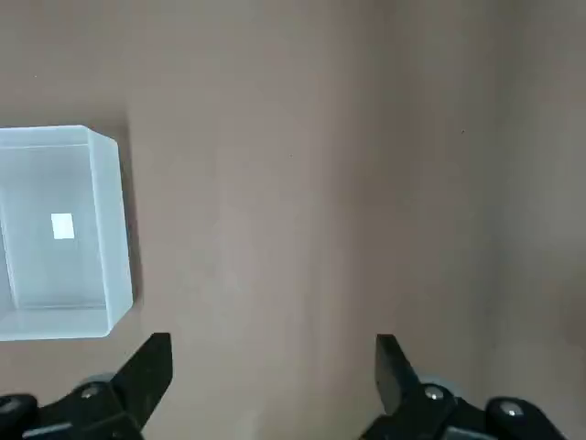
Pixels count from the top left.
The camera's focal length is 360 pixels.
Query: distance from camera to the surface at [41, 95]? (Unit: millimetres)
Result: around 599 millimeters
Query: How far does the surface at [356, 101] lie from the point of view of this shot? (Unit: millimetres)
Result: around 600 millimeters
Query: What is the direct line distance between the surface at [395, 130] and the surface at [548, 372]? (Unit: millimetres)
Result: around 538 millimeters
Query: At what distance from the camera does the surface at [548, 372] appear? (Unit: millimetres)
Result: around 662 millimeters
Query: Depth reading at the surface at [64, 266]? (Unit: millimetres)
Result: around 637 millimeters
